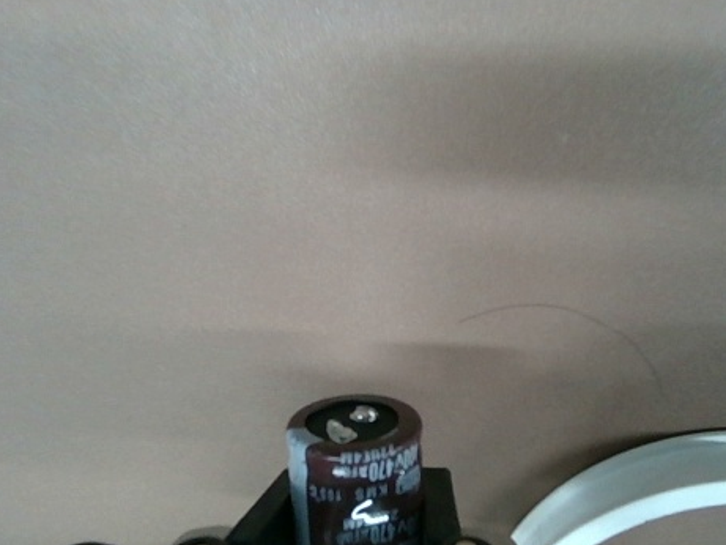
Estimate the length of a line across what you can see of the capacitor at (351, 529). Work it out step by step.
Real span ~ 2.7 cm
Edge pixels: (297, 531), (423, 528)
Span in the image = sqrt((423 - 297)**2 + (531 - 528)**2) = 126 px
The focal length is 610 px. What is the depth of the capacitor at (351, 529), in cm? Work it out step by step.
Distance = focal length * real span / span in the image = 610 * 2.7 / 126 = 13.1 cm
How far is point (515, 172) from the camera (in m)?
0.169
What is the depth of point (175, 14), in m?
0.167
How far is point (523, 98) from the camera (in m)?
0.163
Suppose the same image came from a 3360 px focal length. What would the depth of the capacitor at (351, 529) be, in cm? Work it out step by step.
Distance = focal length * real span / span in the image = 3360 * 2.7 / 126 = 72.0 cm
